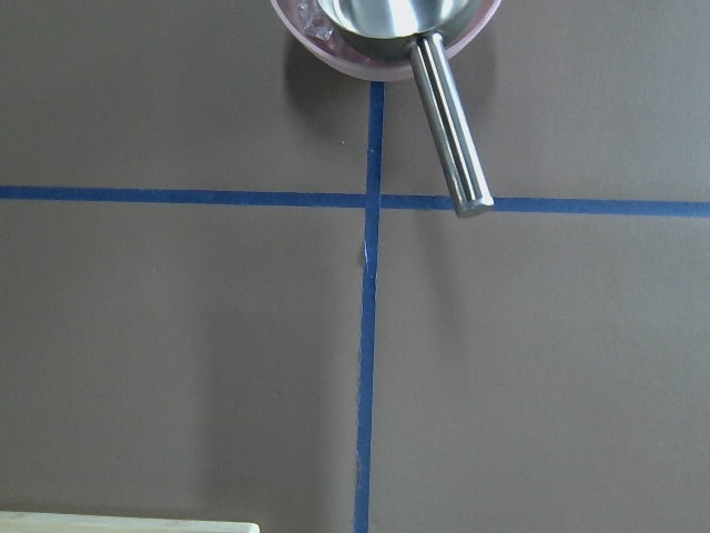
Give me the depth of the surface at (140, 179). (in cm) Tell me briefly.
The surface at (140, 179) has a depth from the camera of 37.8 cm.
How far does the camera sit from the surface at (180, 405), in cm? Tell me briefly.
The surface at (180, 405) is at a depth of 37.1 cm.
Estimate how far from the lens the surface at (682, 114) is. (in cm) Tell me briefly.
Along the camera's viewing axis, the surface at (682, 114) is 35.2 cm out.
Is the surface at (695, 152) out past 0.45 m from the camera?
no
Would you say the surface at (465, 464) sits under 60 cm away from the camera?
yes
